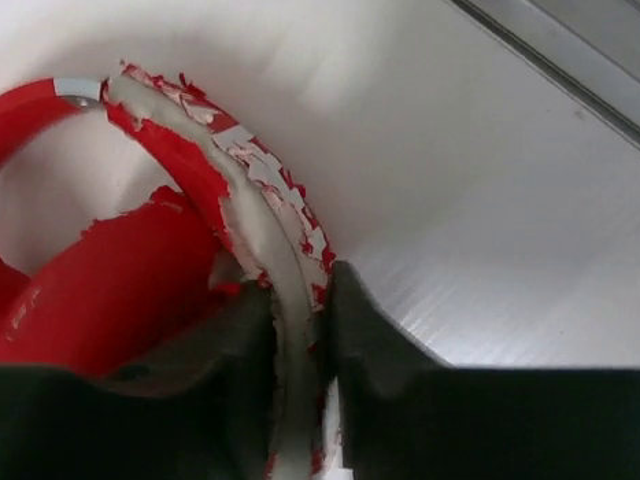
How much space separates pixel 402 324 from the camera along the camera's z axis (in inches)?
6.41

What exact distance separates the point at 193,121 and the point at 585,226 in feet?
0.340

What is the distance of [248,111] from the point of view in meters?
0.149

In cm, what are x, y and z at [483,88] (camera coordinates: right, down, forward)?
(4.1, -3.8, 13.4)

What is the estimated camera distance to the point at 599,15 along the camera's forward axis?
0.127 metres

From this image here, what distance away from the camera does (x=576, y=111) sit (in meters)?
0.131

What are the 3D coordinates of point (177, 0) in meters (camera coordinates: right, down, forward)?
(-0.039, -0.065, 0.142)

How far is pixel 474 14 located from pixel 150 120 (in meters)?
0.083

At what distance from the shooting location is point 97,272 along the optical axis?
0.117 metres

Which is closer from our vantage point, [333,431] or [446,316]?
[333,431]

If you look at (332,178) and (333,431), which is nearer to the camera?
(333,431)

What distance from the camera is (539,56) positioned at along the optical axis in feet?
0.426

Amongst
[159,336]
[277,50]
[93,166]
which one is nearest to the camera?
[159,336]

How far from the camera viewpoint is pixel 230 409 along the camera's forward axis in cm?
6.8

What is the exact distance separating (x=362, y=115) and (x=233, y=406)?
9.4cm

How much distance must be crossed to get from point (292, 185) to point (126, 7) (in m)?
0.071

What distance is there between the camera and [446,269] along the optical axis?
0.503 ft
